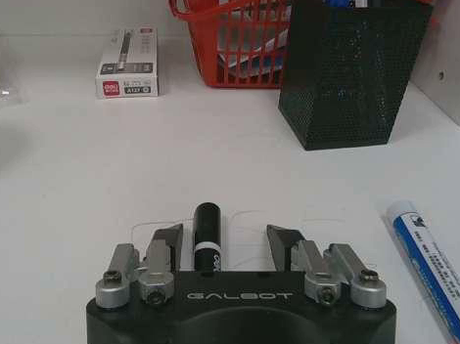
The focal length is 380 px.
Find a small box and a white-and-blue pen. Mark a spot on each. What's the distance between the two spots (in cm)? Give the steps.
Small box: at (128, 64), depth ≈ 37.7 cm
White-and-blue pen: at (446, 293), depth ≈ 18.2 cm
Difference across the image ≈ 24.6 cm
Depth difference = 37.7 - 18.2 = 19.5 cm
Straight-line distance = √(difference across the image² + depth difference²) = √(24.6² + 19.5²) = 31.4 cm
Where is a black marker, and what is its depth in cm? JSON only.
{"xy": [206, 236], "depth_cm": 20.9}
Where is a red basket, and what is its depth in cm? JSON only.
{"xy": [292, 1], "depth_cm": 29.3}
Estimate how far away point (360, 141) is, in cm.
30.4
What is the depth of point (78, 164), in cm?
28.4
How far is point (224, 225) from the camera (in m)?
0.24
